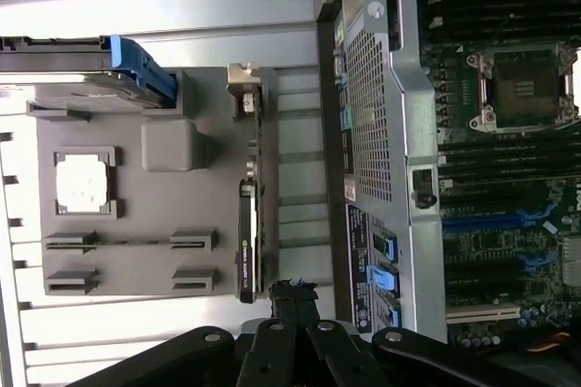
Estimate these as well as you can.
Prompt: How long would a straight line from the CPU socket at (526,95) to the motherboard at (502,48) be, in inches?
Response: That's roughly 1.8in.

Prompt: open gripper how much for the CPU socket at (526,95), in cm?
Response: 8.1cm

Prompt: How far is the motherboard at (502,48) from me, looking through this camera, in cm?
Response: I'd say 34.2cm.

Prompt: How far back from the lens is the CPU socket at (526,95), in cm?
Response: About 34.4cm from the camera.

